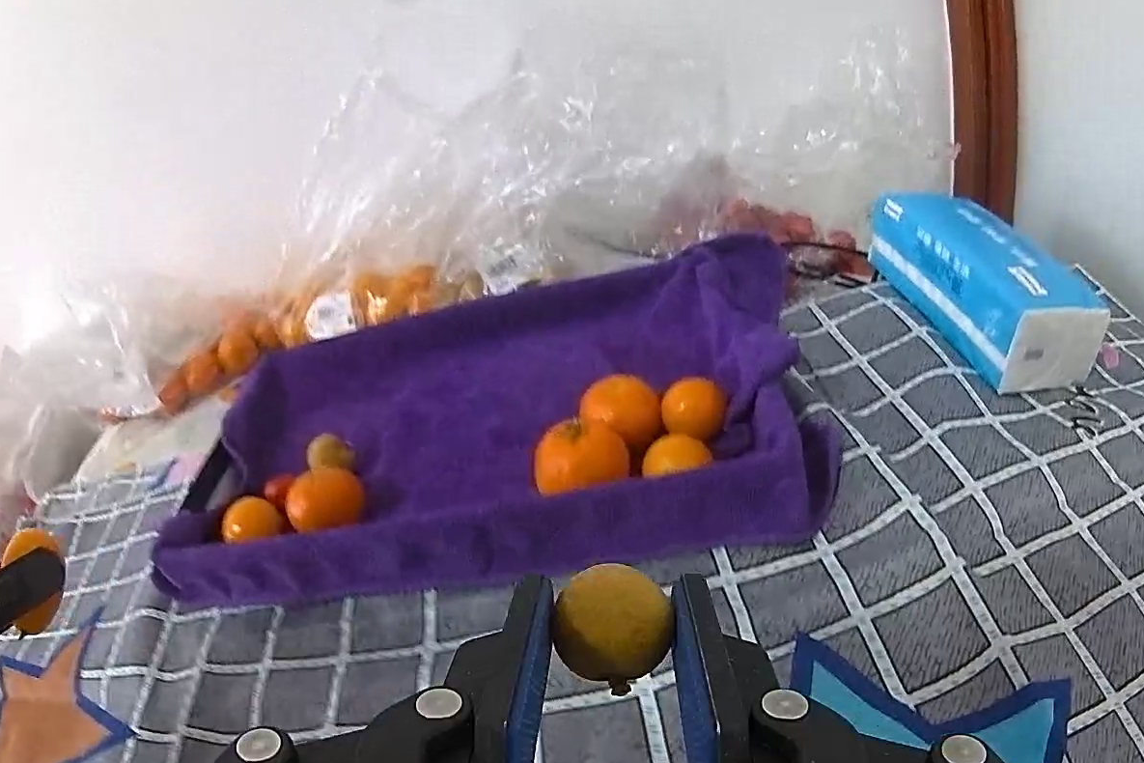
What does the smaller yellow fruit @ (613,631) measure across? In m, please.
0.024
Camera-to-smaller yellow fruit @ (613,631) range? In m, please.
0.105
